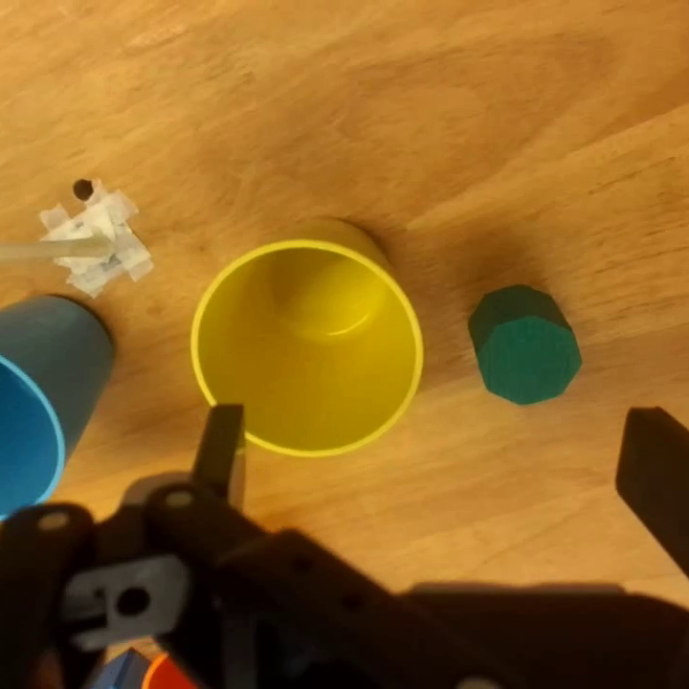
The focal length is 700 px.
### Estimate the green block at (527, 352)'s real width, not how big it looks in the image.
37 millimeters.

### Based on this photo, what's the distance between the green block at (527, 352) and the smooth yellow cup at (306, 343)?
94 millimeters.

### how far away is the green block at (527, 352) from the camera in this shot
270 millimeters.

